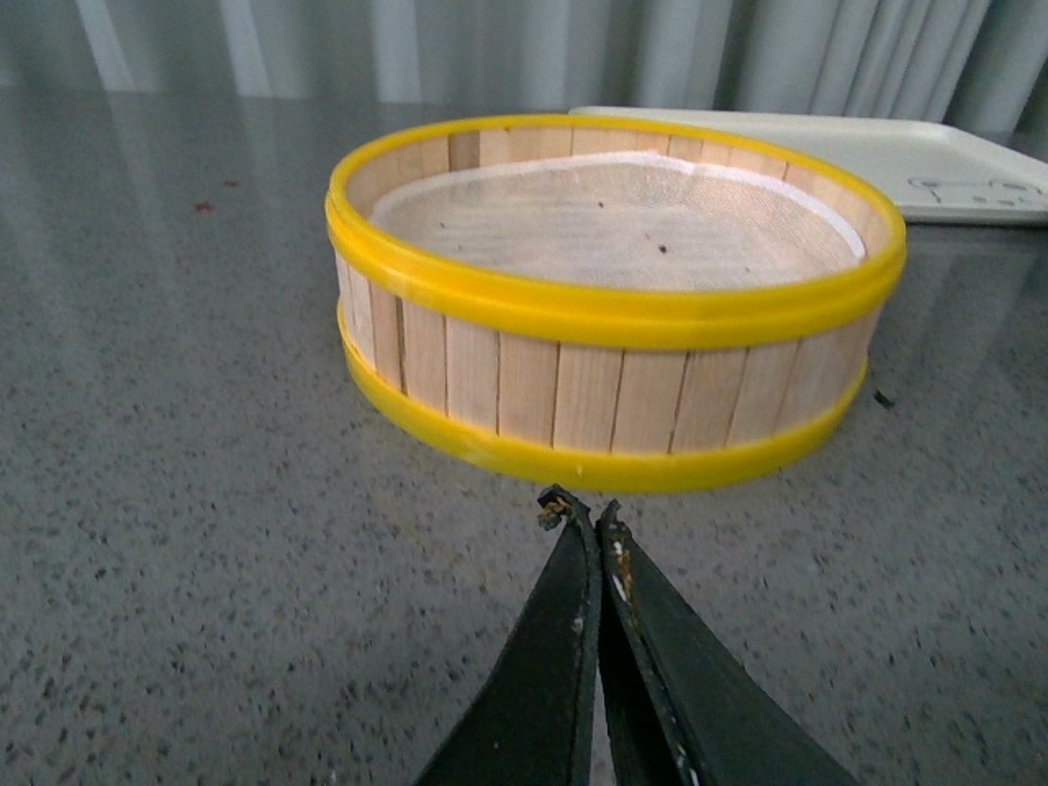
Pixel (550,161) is 1.8 inches above the table.
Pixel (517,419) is 0.9 inches above the table.
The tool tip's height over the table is 2.5 inches.
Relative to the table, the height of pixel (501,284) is 2.5 inches.
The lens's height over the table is 5.4 inches.
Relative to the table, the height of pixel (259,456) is 0.0 inches.
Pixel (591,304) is 2.5 inches above the table.
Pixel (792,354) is 1.8 inches above the table.
